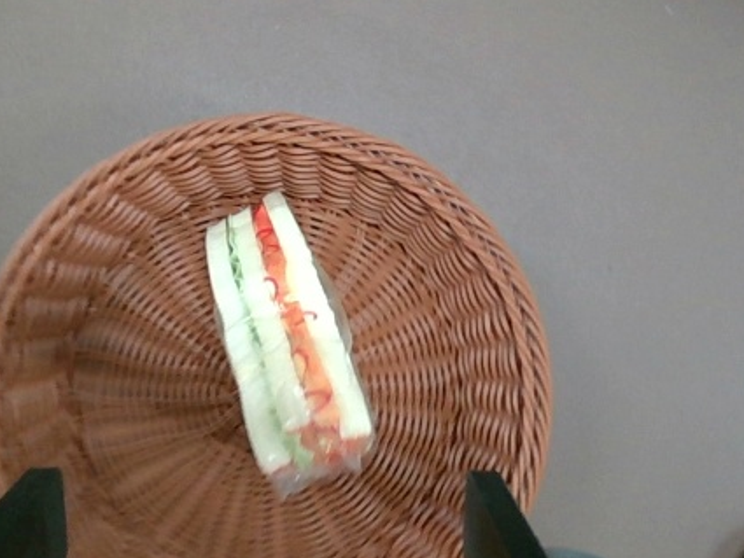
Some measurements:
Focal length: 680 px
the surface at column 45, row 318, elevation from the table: 31 mm
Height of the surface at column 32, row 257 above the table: 54 mm
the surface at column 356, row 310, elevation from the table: 19 mm
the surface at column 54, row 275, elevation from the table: 39 mm
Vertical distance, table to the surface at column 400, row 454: 16 mm
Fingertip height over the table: 230 mm
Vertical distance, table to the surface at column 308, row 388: 121 mm
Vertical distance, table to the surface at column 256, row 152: 45 mm
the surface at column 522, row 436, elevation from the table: 60 mm
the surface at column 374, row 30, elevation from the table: 0 mm
